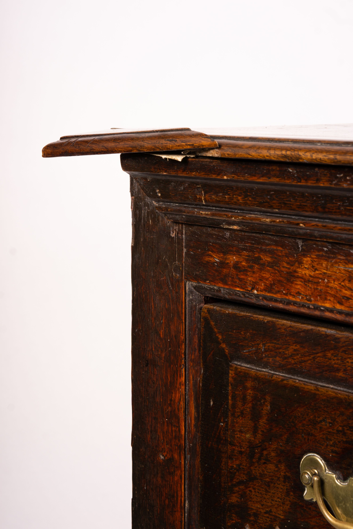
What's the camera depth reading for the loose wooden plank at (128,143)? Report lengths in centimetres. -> 75.6
